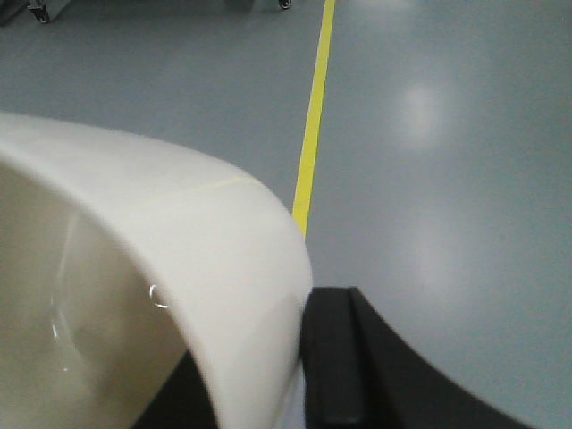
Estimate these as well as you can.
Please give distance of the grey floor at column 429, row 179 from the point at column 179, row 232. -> 1.45 meters
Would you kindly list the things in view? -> A curved cream-white object, a black gripper part, a grey floor, a yellow line and some small wheels at the top edge.
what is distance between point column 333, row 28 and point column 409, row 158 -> 0.95 meters
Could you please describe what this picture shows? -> A cream-white object with a curved, rounded edge is close to the camera beside a dark gripper part, above a grey floor with a yellow line running across it.
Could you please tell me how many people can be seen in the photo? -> There are no people in view.
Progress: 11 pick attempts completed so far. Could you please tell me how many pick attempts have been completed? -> 11 pick attempts.
